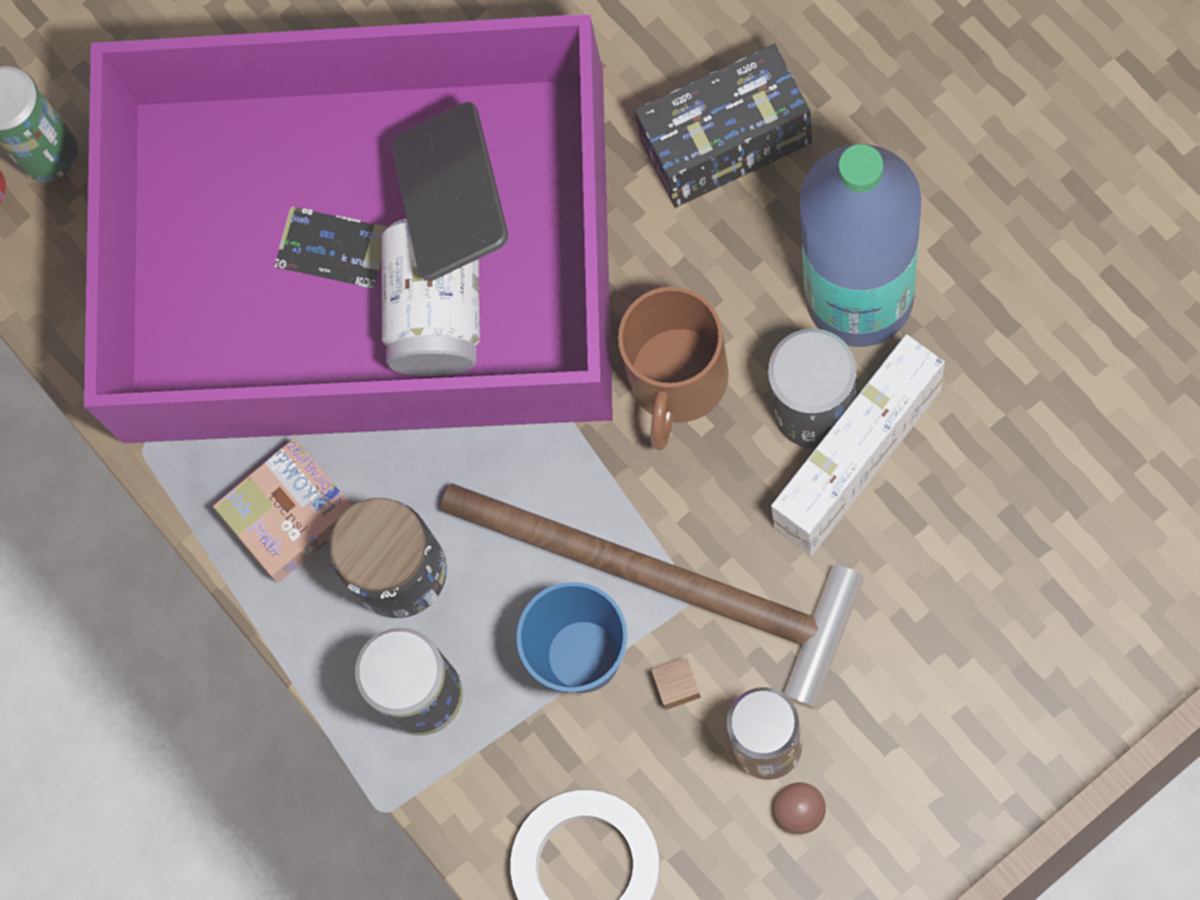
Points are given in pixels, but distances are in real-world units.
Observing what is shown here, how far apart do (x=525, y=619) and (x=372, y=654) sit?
12.0cm

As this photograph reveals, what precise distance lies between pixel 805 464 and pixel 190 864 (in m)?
1.049

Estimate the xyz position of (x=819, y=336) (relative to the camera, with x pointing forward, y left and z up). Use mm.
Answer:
(2118, -166, 86)

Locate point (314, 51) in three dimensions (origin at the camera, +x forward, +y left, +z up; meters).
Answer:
(2.236, 0.228, 0.319)

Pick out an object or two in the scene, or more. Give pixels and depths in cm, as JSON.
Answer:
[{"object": "phone", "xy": [449, 191], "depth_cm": 220.2}, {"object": "box", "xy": [284, 510], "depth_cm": 221.7}]

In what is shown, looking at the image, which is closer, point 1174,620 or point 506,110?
point 1174,620

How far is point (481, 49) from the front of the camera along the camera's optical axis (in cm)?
224.1

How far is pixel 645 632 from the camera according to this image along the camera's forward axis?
2199 mm

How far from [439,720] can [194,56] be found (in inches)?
22.35

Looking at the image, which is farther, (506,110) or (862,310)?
(506,110)

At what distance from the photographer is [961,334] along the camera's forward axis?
2235 millimetres

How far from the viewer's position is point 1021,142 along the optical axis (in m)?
2.269

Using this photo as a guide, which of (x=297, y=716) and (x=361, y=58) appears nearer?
(x=361, y=58)

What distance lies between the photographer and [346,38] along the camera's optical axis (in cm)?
221.2

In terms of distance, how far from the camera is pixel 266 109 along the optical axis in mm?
2330

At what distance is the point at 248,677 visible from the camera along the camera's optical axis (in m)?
2.938

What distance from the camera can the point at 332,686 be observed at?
221.1 cm

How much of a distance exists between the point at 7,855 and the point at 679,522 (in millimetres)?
1041
